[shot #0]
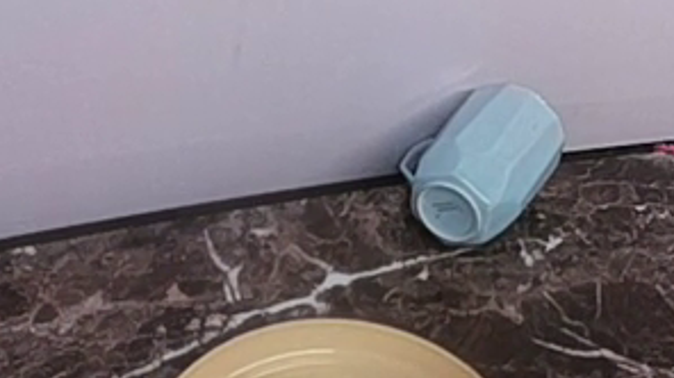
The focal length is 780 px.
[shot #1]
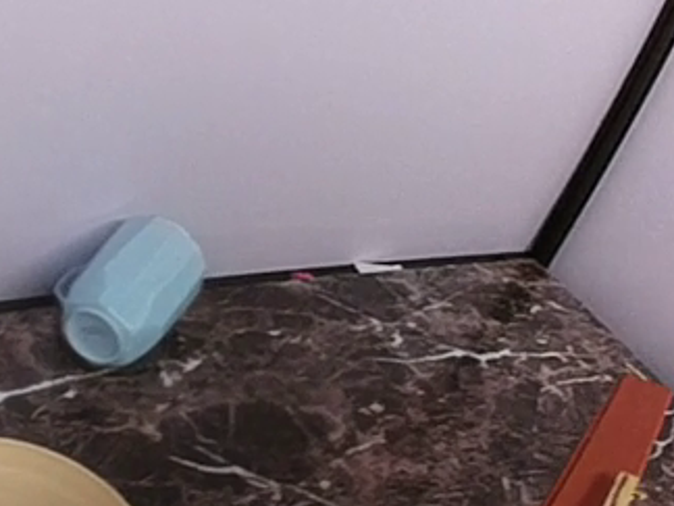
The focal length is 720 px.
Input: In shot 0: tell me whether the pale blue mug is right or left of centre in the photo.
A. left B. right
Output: B.
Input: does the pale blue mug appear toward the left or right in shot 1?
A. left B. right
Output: A.
